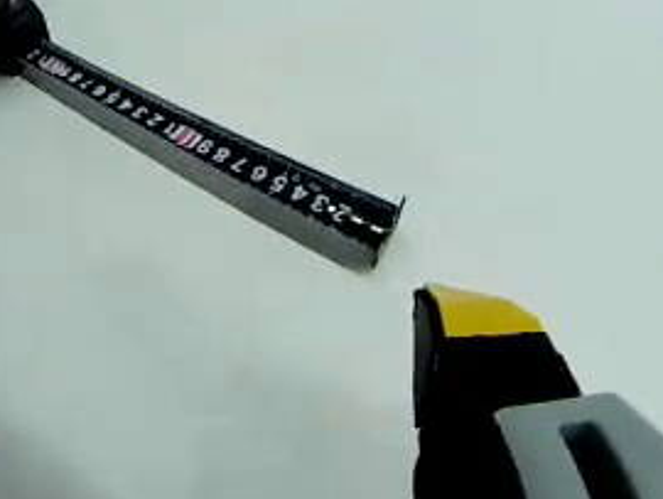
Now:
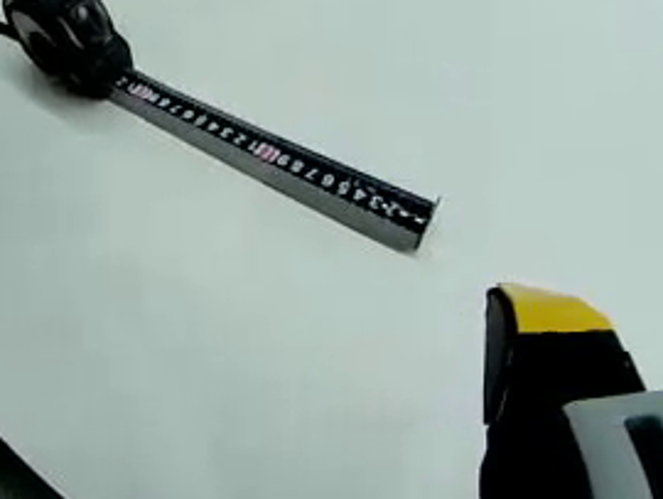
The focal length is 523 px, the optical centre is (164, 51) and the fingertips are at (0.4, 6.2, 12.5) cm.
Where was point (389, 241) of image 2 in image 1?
[341, 257]
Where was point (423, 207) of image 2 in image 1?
[383, 211]
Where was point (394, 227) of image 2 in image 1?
[344, 240]
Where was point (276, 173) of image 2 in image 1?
[199, 166]
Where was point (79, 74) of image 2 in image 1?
out of view
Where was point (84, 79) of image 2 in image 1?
out of view
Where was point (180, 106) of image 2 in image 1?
[92, 82]
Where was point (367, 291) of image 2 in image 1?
[312, 308]
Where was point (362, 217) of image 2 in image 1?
[305, 227]
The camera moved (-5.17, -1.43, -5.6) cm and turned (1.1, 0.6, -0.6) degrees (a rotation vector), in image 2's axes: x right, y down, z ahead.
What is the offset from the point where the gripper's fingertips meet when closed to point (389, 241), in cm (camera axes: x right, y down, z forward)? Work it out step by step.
In image 1: (341, 257)
Lens distortion: too large to triangulate
Depth by eye ~ 24.7 cm
Right of the camera ~ 12.0 cm
Down from the camera ~ 10.1 cm
From the fingertips = (right, down, depth) - fingertips = (12.0, 10.1, 24.7) - (0.4, 6.2, 12.5) = (11.6, 3.9, 12.2) cm
Between the fingers? no
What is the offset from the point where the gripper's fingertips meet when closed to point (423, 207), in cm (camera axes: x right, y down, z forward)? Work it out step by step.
In image 1: (383, 211)
Lens distortion: too large to triangulate
Depth by eye ~ 24.1 cm
Right of the camera ~ 13.6 cm
Down from the camera ~ 8.2 cm
From the fingertips = (right, down, depth) - fingertips = (13.6, 8.2, 24.1) - (0.4, 6.2, 12.5) = (13.2, 2.0, 11.6) cm
Between the fingers? no
